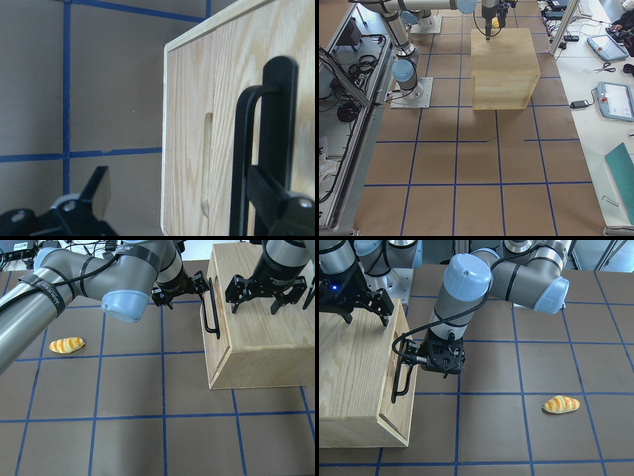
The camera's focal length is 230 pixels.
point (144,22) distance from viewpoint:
38.3 cm
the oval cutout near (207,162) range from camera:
26.9 cm
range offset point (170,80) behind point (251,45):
18.4 cm
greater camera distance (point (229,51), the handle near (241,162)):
Point (229,51)
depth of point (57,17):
34.0 cm
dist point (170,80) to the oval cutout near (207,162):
16.1 cm
